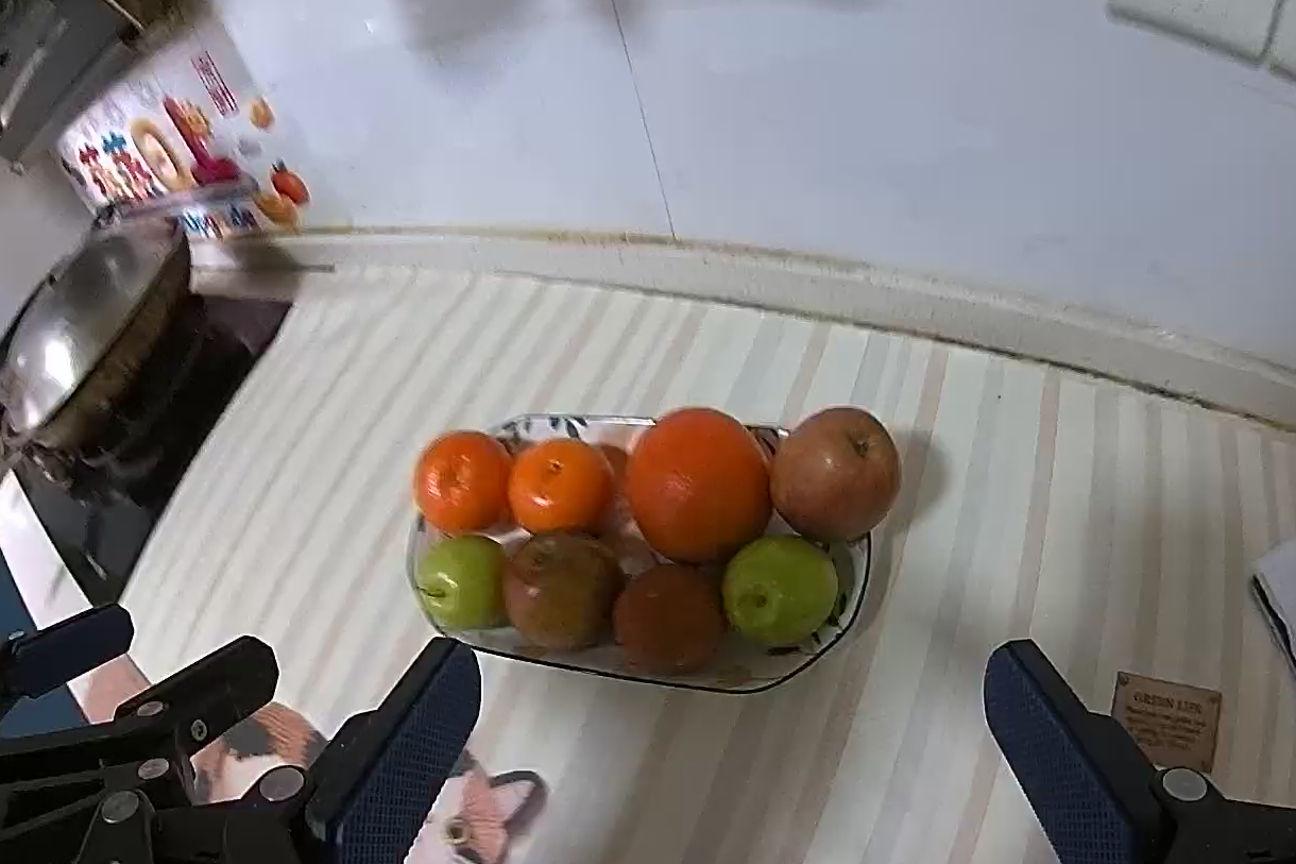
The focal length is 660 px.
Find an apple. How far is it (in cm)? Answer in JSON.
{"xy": [778, 582], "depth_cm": 29.8}
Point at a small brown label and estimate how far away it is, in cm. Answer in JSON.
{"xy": [1173, 722], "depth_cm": 28.4}
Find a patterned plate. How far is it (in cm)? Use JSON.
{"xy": [743, 663], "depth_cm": 32.8}
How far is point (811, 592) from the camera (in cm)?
30.0
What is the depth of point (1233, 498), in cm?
34.5
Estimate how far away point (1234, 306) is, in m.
0.325
